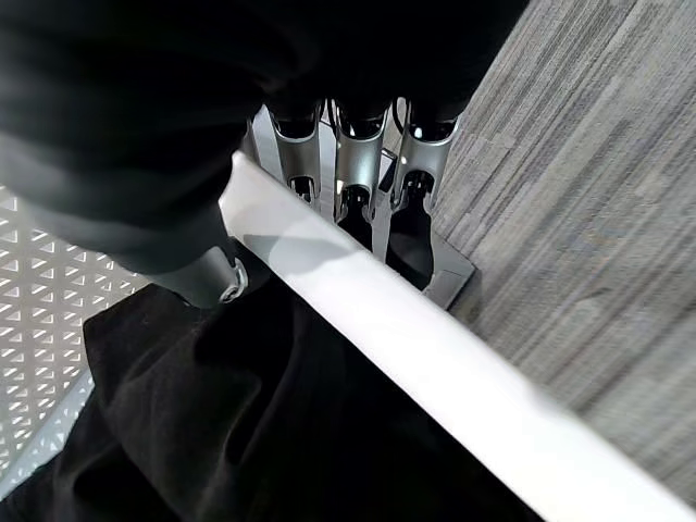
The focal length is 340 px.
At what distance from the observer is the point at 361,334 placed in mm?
102

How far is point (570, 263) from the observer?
0.629 metres

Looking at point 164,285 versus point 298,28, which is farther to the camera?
point 164,285

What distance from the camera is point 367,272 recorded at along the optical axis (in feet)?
0.341

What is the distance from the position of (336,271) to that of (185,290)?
0.043 metres

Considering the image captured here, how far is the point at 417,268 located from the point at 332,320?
55 millimetres

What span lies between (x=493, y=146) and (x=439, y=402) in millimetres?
850

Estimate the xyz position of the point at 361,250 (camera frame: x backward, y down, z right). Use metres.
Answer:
(-0.105, -0.008, 0.009)

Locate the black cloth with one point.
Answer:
(273, 434)

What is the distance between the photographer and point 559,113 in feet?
2.240

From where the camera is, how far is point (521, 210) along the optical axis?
717mm

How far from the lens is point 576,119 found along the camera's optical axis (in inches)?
25.71

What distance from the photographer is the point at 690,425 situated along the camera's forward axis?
1.544 ft

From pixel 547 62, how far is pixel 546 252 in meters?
0.407

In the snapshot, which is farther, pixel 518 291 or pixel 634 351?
pixel 518 291

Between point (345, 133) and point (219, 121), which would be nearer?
point (219, 121)

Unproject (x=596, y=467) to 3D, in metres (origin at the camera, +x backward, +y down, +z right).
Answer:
(-0.079, 0.044, 0.061)

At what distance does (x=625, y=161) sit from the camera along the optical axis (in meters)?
0.579
